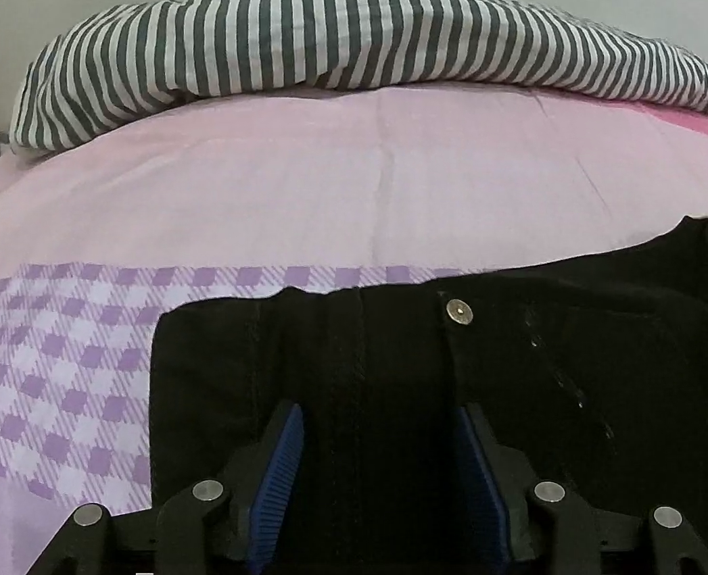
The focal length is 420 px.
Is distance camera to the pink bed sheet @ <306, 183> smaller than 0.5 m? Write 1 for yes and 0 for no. 1
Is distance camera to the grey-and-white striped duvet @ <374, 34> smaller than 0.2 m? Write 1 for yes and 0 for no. 0
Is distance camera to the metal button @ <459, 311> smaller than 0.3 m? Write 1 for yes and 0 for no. 1
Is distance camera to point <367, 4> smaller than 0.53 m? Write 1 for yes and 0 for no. 1
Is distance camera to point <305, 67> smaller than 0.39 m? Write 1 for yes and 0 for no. 1
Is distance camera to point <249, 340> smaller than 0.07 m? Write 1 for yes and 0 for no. 0
